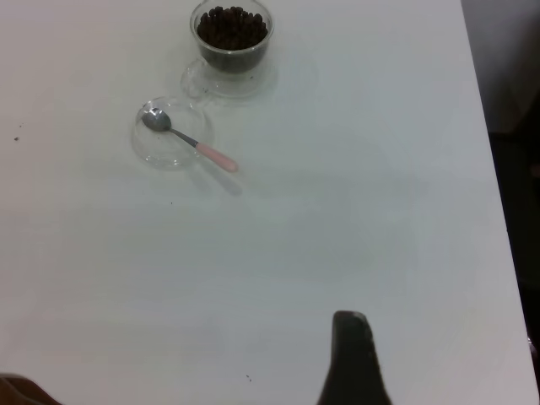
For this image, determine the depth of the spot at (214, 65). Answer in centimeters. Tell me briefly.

The distance between the lens and the spot at (214, 65) is 54.7 cm.

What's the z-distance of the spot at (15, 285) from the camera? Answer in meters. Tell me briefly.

Along the camera's viewing axis, the spot at (15, 285) is 0.462 m out.

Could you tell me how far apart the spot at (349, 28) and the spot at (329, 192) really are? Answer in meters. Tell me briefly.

Going straight from the spot at (349, 28) to the spot at (329, 192) covers 0.237 m.

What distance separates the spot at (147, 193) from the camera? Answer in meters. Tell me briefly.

The estimated depth of the spot at (147, 193) from the camera is 0.512 m.

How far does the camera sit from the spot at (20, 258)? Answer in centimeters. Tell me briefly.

The spot at (20, 258) appears at a camera distance of 47.4 cm.

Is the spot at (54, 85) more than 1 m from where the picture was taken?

No

